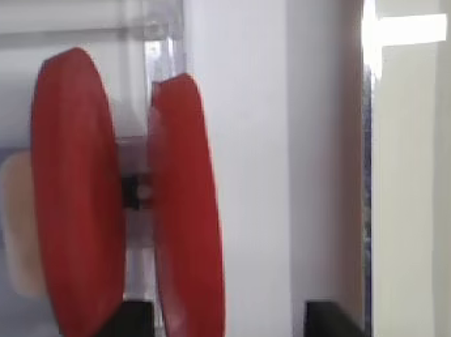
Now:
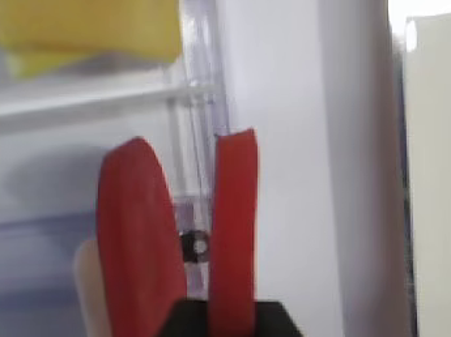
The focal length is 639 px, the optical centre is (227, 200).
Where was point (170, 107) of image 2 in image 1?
[121, 39]
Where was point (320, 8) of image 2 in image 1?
out of view
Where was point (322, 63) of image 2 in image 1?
[287, 3]
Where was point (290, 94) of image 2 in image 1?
[252, 34]
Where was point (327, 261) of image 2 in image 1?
[279, 218]
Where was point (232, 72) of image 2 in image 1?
[191, 5]
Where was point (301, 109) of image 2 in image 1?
[262, 50]
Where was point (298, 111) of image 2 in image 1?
[259, 53]
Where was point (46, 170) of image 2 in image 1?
out of view
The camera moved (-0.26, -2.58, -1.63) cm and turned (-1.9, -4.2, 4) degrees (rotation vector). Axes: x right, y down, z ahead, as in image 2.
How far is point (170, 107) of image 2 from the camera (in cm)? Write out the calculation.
Same point in image 1: (121, 39)
Lens distortion: small
With the camera's turn undone = (121, 39) rotated by (1.9, 4.2, -4) degrees = (156, 24)
Disparity in y = 24 − 107 = -83 px
Pixels from centre = 24 − 200 = -176 px
Depth = (focal length × move down − pixels from centre × move ahead) ÷ disparity = (639 × (-2.58) − (-176) × (-1.63)) ÷ (-83) = (-1648.62 − 286.88) ÷ (-83) = -1935.5 ÷ (-83) = 23.3 cm
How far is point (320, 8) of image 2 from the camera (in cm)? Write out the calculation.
Same point in image 1: out of view, so can't triangulate
Depth ≈ 22.0 cm
